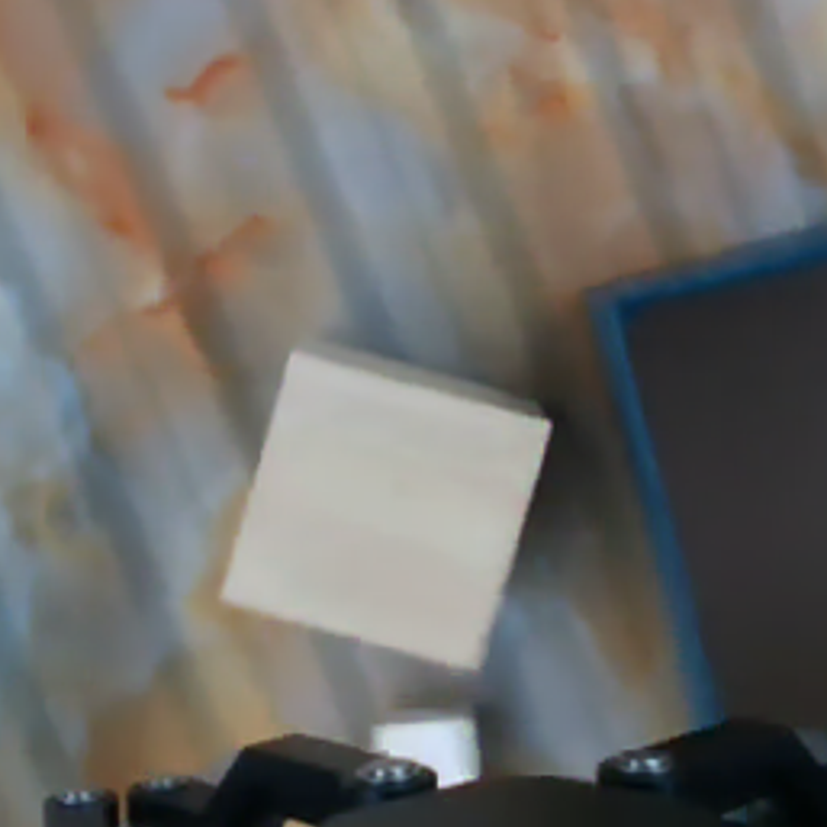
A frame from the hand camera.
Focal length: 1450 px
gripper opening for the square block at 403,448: 2.4 inches
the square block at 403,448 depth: 13.0 inches
